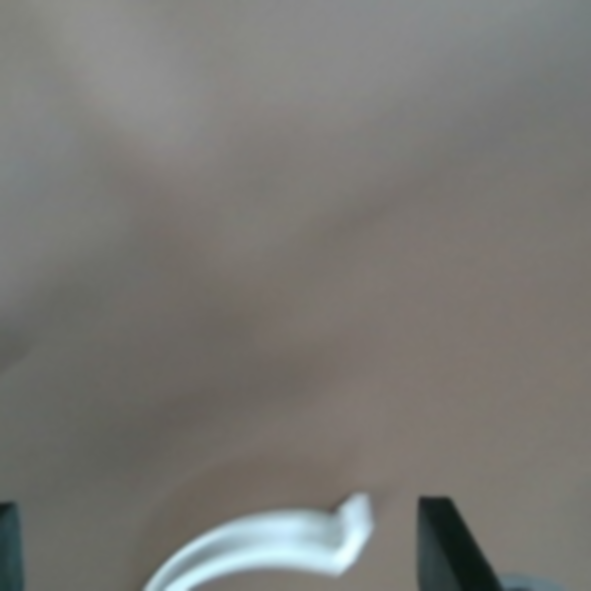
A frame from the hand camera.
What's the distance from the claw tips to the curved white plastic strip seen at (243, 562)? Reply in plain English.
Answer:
Measured at the fingertips, my distance to the curved white plastic strip seen at (243, 562) is 17.9 cm.
